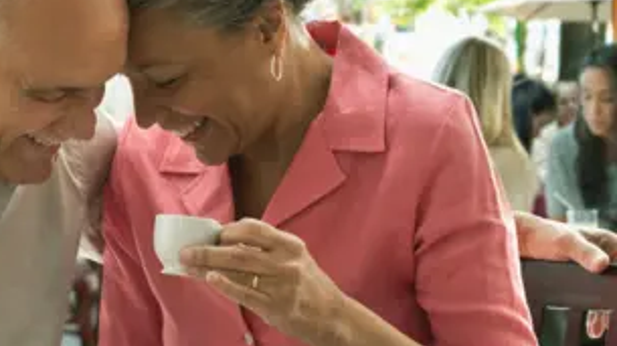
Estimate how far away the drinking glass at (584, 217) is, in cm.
520.1
